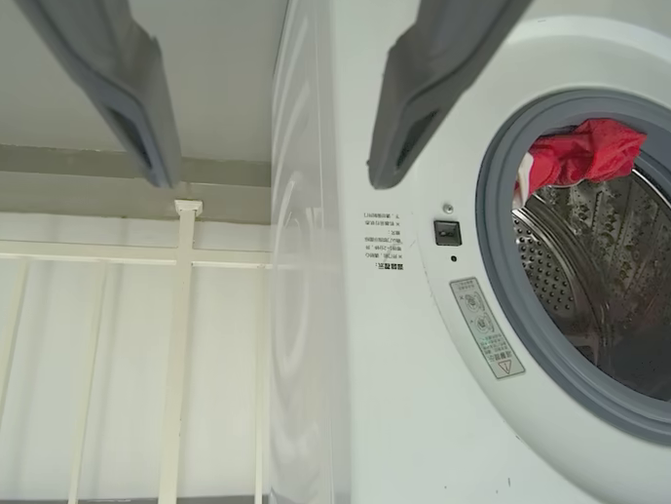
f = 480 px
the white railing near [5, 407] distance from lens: 115 centimetres
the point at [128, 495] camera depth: 119 centimetres
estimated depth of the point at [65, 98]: 94 centimetres
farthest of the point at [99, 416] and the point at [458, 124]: The point at [99, 416]
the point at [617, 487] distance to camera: 38 centimetres
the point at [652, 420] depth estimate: 41 centimetres
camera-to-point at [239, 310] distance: 137 centimetres
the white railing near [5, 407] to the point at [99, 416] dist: 23 centimetres
